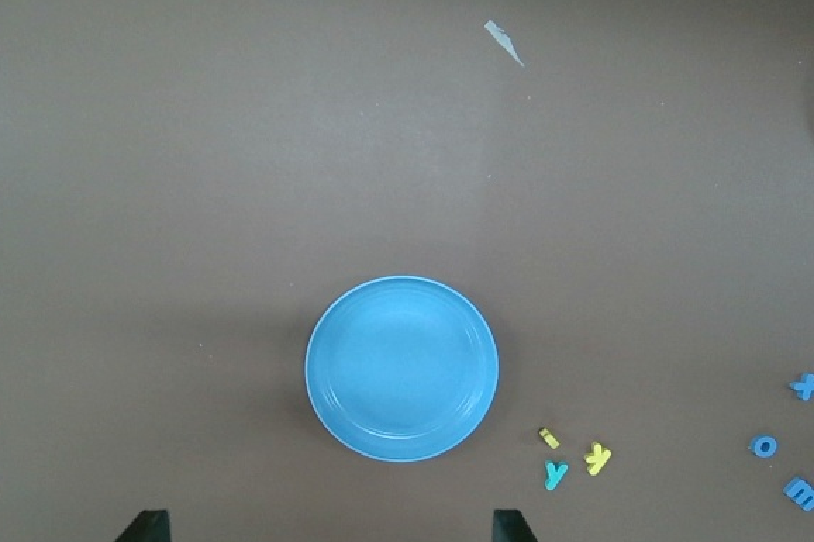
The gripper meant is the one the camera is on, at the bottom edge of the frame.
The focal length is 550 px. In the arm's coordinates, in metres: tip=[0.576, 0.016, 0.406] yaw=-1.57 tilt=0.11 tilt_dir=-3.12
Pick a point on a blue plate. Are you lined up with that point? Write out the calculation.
Blue plate: at (402, 352)
Spot straight below the gripper: (356, 297)
Gap right in the picture ≈ 0.047 m
Gap up in the picture ≈ -0.060 m
Picture right, in the arm's axes = (cos(yaw), sin(yaw)) = (cos(-1.57), sin(-1.57)) = (0.001, -1.000)
Picture up, in the arm's axes = (-sin(yaw), cos(yaw)) = (1.000, 0.001)
Move = gap right × picture right + gap up × picture up = 0.047 × (0.001, -1.000) + (-0.060) × (1.000, 0.001) = (-0.060, -0.047) m
New position = tip + move = (0.576, 0.016) + (-0.060, -0.047) = (0.516, -0.031) m
Length of the move = √((-0.060)² + (-0.047)²) = 0.076 m
Lined up (within 0.02 m)? 0.076 ≥ 0.02, so no
